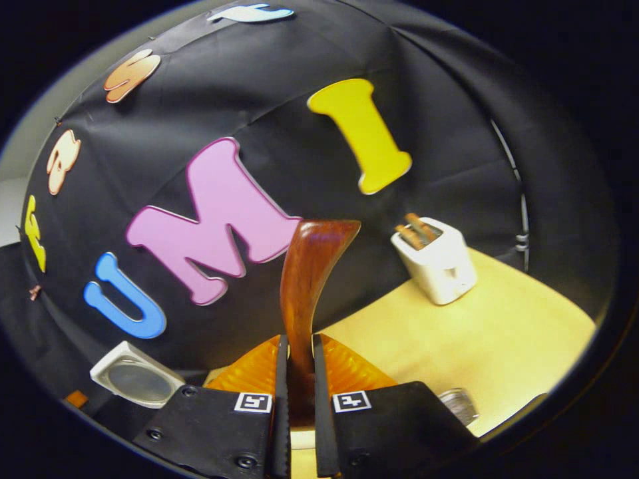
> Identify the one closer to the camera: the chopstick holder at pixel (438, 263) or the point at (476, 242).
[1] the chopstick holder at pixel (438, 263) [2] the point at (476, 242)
[1] the chopstick holder at pixel (438, 263)
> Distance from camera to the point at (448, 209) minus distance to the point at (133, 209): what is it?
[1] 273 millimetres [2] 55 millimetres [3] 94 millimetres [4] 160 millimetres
[4] 160 millimetres
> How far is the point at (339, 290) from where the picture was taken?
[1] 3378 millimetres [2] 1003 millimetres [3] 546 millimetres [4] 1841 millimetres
[3] 546 millimetres
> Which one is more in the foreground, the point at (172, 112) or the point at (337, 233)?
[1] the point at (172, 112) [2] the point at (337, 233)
[2] the point at (337, 233)
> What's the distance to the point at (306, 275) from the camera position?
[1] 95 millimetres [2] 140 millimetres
[1] 95 millimetres
